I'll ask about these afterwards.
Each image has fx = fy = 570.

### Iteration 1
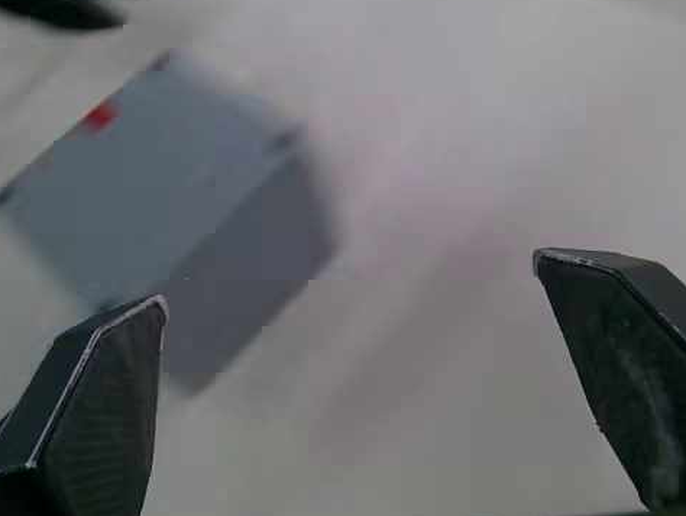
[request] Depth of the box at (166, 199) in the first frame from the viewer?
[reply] The camera is 6.1 inches from the box at (166, 199) in the first frame.

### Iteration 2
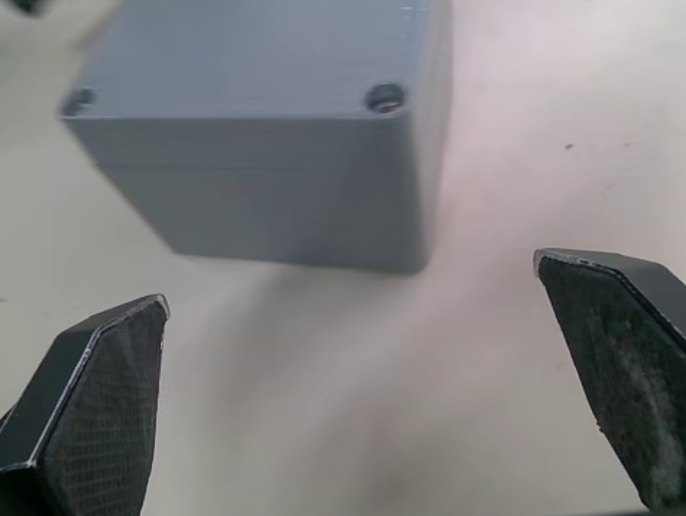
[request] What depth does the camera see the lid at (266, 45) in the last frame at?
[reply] About 4.5 inches.
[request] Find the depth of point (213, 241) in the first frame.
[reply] About 6.2 inches from the camera.
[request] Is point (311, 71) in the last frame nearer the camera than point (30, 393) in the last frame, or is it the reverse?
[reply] Should be point (30, 393) in the last frame.
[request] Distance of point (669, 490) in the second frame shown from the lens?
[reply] Close to 2.8 inches.
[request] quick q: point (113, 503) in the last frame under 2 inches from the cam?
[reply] no
